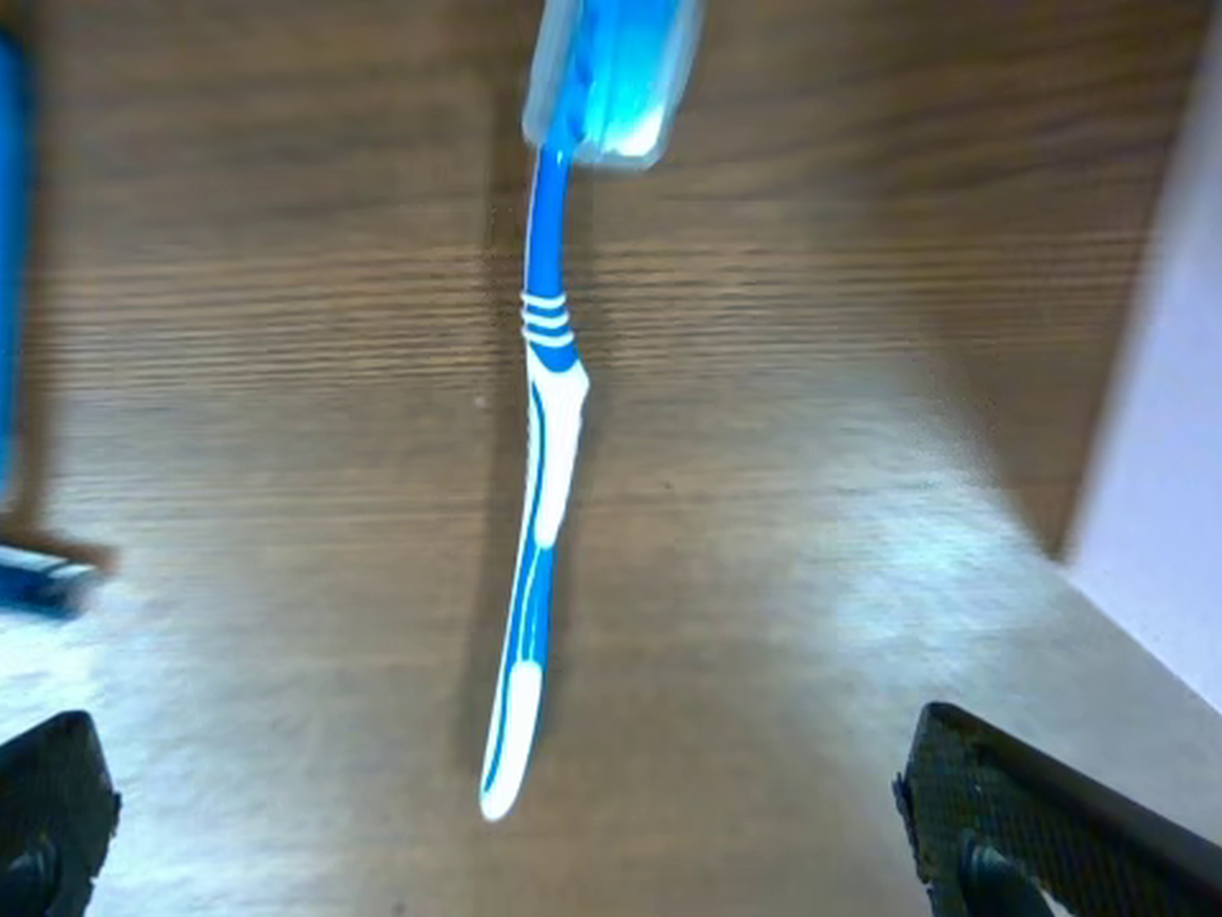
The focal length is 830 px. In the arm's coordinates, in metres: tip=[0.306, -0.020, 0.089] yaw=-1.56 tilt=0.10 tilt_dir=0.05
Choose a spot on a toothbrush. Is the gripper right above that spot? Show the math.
Toothbrush: at (617, 42)
Where the gripper would land: (512, 465)
Gap right in the image ≈ 0.016 m
Gap up in the image ≈ 0.082 m
Image right, in the arm's axes = (cos(yaw), sin(yaw)) = (cos(-1.56), sin(-1.56)) = (0.011, -1.000)
Image up, in the arm's axes = (-sin(yaw), cos(yaw)) = (1.000, 0.011)
Move = gap right · image right + gap up · image up = 0.016 · (0.011, -1.000) + 0.082 · (1.000, 0.011) = (0.082, -0.015) m
Goal = tip + move = (0.306, -0.020) + (0.082, -0.015) = (0.388, -0.035) m
Distance to move = √(0.082² + (-0.015)²) = 0.083 m
Lined up (within 0.02 m)? 0.083 ≥ 0.02, so no
